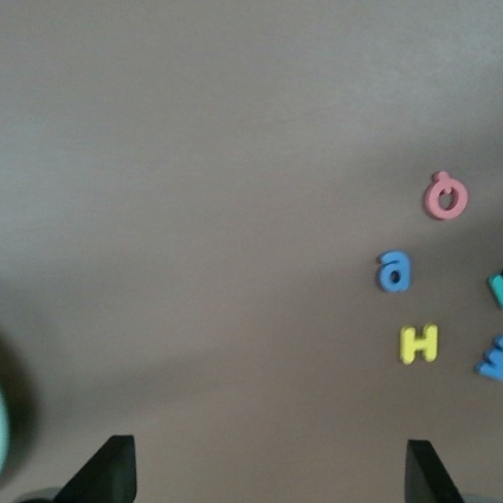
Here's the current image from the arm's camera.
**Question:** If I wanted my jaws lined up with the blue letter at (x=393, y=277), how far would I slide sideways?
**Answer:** 87mm right.

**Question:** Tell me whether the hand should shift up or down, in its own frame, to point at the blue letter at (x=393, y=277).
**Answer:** Up.

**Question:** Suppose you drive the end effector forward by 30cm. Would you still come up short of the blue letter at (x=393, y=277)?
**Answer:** No

